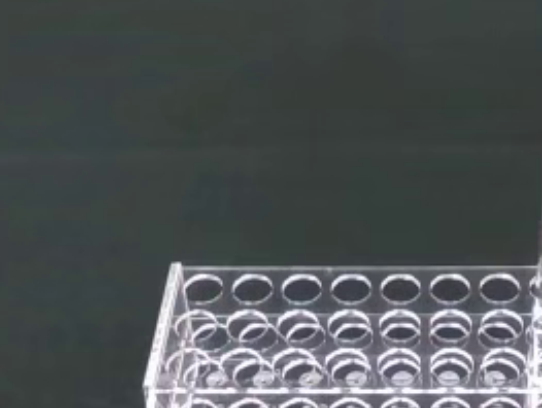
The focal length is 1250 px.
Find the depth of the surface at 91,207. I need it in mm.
I'd say 775 mm.

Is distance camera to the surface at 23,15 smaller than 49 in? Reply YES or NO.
YES

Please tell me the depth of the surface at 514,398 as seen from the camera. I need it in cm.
It's about 56.9 cm away.

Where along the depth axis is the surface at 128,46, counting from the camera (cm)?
Depth: 90.5 cm.

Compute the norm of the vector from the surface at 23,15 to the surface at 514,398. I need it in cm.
Approximately 52.4 cm.

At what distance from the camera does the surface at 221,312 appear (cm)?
I'd estimate 63.6 cm.

